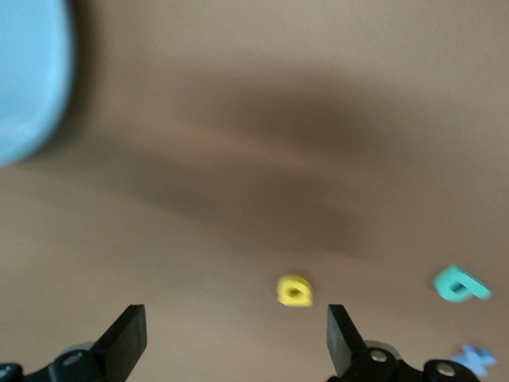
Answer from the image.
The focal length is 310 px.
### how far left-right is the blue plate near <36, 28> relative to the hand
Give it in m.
left 0.118 meters

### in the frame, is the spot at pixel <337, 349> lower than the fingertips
yes

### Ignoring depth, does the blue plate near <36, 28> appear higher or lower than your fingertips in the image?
higher

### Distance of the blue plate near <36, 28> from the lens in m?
0.178 meters

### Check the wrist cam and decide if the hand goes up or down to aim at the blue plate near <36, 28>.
up

